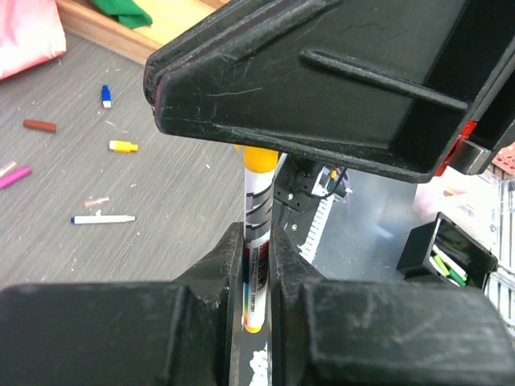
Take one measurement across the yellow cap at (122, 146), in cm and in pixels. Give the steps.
Physical size ~ 4.1 cm
Edge pixels: (110, 145), (138, 148)
Size in pixels = sqrt((138 - 110)**2 + (148 - 145)**2) = 28 px
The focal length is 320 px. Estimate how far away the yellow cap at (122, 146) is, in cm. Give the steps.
Depth = focal length * physical size / size in pixels = 320 * 4.1 / 28 = 46.9 cm
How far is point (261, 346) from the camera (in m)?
0.461
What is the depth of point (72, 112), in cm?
49.2
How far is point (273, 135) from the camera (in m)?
0.081
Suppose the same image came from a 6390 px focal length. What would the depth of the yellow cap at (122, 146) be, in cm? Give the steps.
Depth = focal length * physical size / size in pixels = 6390 * 4.1 / 28 = 935.7 cm
